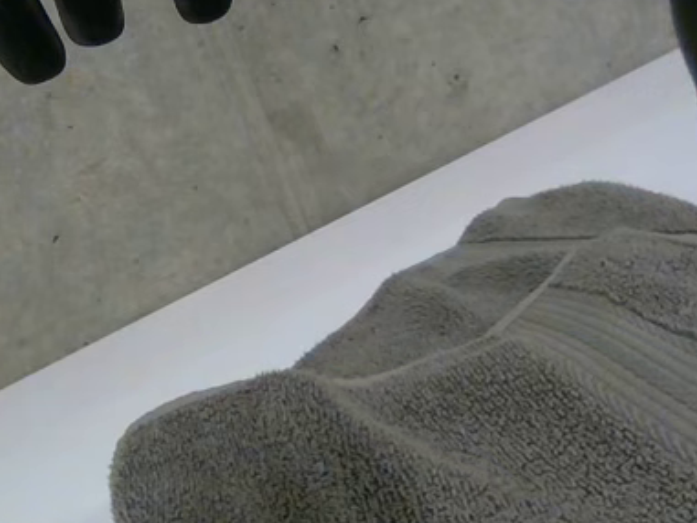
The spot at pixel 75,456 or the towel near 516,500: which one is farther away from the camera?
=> Seen from the camera, of the spot at pixel 75,456 and the towel near 516,500 the further one is the spot at pixel 75,456.
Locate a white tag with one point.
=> There isn't a white tag in this view.
